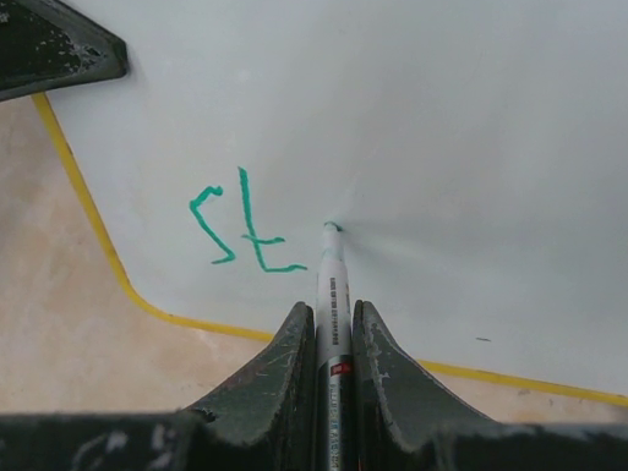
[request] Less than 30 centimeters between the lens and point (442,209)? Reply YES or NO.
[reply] YES
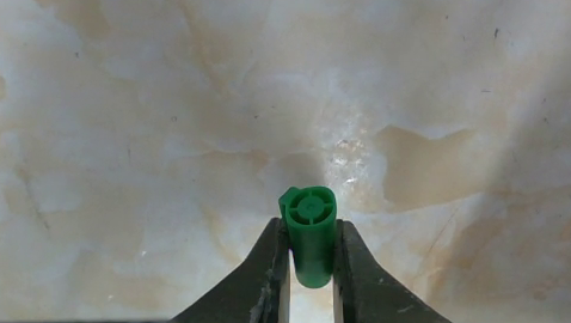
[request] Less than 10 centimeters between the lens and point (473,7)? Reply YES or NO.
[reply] NO
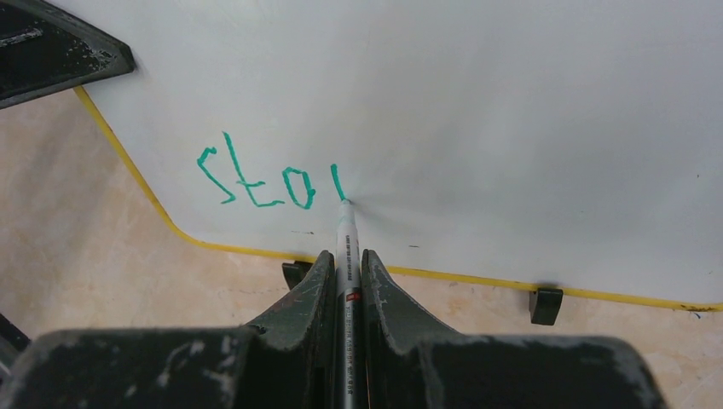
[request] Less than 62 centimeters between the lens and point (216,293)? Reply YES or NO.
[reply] YES
